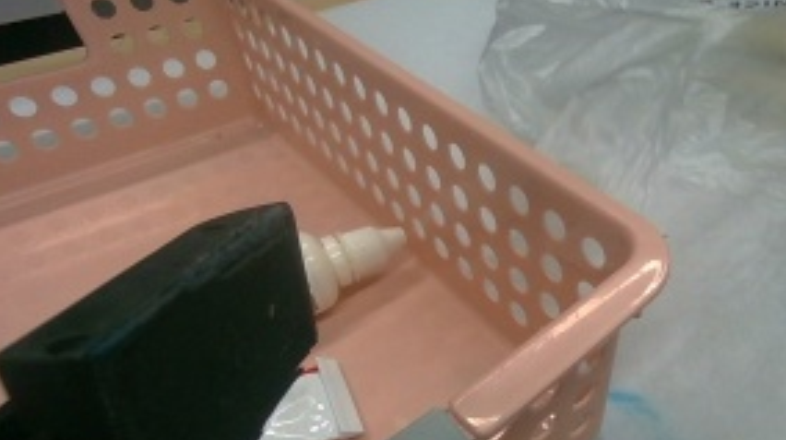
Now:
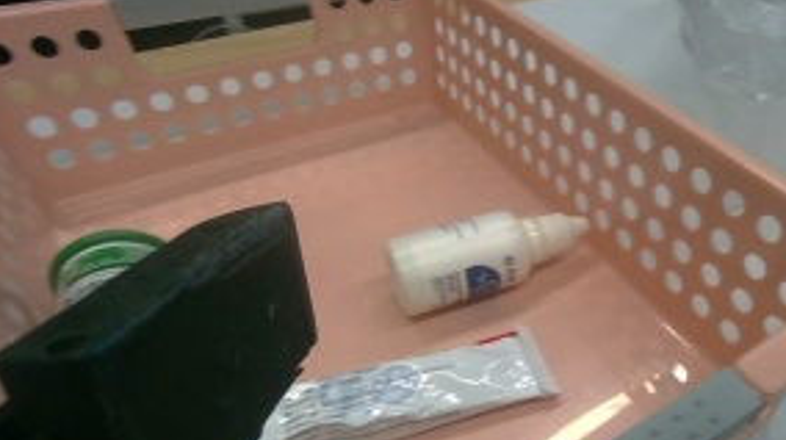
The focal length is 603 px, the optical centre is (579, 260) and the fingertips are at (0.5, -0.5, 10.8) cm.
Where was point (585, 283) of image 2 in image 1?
[409, 300]
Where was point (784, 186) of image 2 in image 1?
[559, 177]
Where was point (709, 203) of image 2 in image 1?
[500, 202]
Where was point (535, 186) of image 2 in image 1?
[358, 198]
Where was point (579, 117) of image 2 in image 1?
[374, 119]
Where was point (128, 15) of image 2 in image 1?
out of view
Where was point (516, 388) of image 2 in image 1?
[311, 433]
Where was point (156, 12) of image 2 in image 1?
out of view
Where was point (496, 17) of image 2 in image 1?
[283, 17]
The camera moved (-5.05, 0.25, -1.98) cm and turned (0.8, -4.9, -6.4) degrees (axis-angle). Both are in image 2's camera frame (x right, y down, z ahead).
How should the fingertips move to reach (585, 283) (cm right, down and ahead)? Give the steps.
Same point in image 1: (409, 300)
Lens distortion: small
Without the rotation = (409, 300) rotated by (-0.8, 4.9, 6.4) degrees = (460, 292)
Parallax in x = 460 − 585 = -125 px
Pixels from centre = 460 − 579 = -119 px
Depth = (focal length × move right − pixels from centre × move ahead) / parallax = (603 × (-5.05) − (-119) × (-1.98)) / (-125) = (-3045.15 − 235.62) / (-125) = -3280.77 / (-125) = 26.2 cm
Right of the camera = (x − centre x) × depth / focal length = (585 − 579) × 26.2 / 603 = 0.3 cm
Down from the camera = (y − centre y) × depth / focal length = (283 − 260) × 26.2 / 603 = 1.0 cm
Offset = (right, down, depth) − fingertips = (0.3, 1.0, 26.2) − (0.5, -0.5, 10.8) = (-0.2, 1.5, 15.4) cm
Would the fingertips close on that exact spot? no
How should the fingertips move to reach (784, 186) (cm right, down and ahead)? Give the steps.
Same point in image 1: (559, 177)
Lens distortion: small
Without the rotation = (559, 177) rotated by (-0.8, 4.9, 6.4) degrees = (619, 187)
Parallax in x = 619 − 784 = -165 px
Pixels from centre = 619 − 579 = 40 px
Depth = (focal length × move right − pixels from centre × move ahead) / parallax = (603 × (-5.05) − 40 × (-1.98)) / (-165) = (-3045.15 − (-79.2)) / (-165) = -2965.95 / (-165) = 18.0 cm
Right of the camera = (x − centre x) × depth / focal length = (784 − 579) × 18.0 / 603 = 6.1 cm
Down from the camera = (y − centre y) × depth / focal length = (186 − 260) × 18.0 / 603 = -2.2 cm
Offset = (right, down, depth) − fingertips = (6.1, -2.2, 18.0) − (0.5, -0.5, 10.8) = (5.6, -1.7, 7.2) cm
Would the fingertips close on that exact spot? no
